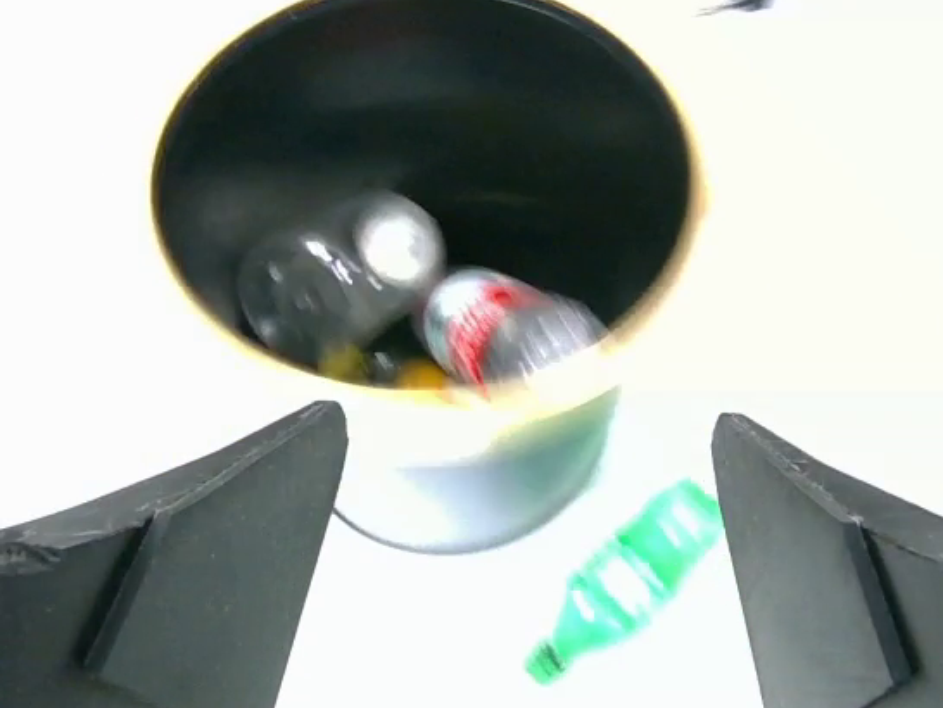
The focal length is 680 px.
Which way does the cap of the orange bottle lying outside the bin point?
That bottle is green; cap points lower left.
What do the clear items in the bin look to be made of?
Clear plastic, by the look.
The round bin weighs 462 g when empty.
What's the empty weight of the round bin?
The round bin weighs 462 g empty.
how much left or right till im lined up with the red-banded bottle at column 510, row 325
Left by 1.6 centimetres
At what distance from the camera does the red-banded bottle at column 510, row 325 appear?
33.5 centimetres
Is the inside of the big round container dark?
Yes, it's black.
